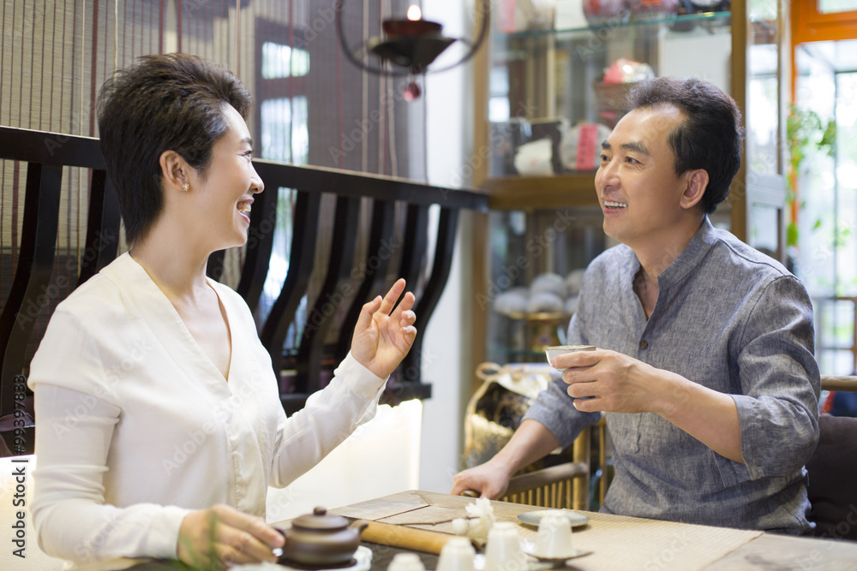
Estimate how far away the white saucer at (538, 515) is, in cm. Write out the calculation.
Edge pixels: (517, 517), (589, 518)
Actual span ≈ 12.9 cm
Span in the image = √((589 - 517)² + (518 - 517)²) = 72 px
Focal length ≈ 810 px
Distance from the camera = focal length × actual span / span in the image = 810 × 12.9 / 72 = 145.1 cm
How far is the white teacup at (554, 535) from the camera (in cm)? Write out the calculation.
Edge pixels: (554, 511), (554, 558)
Actual span ≈ 7.2 cm
Span in the image = 558 - 511 = 47 px
Distance from the camera = focal length × actual span / span in the image = 810 × 7.2 / 47 = 124.1 cm
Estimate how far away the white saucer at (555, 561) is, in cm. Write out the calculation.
Edge pixels: (529, 558), (592, 554)
Actual span ≈ 9.5 cm
Span in the image = √((592 - 529)² + (558 - 554)²) = 63 px
Distance from the camera = focal length × actual span / span in the image = 810 × 9.5 / 63 = 122.1 cm
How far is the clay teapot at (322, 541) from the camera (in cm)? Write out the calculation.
Edge pixels: (277, 529), (364, 529)
Actual span ≈ 12.2 cm
Span in the image = 364 - 277 = 87 px
Distance from the camera = focal length × actual span / span in the image = 810 × 12.2 / 87 = 113.6 cm
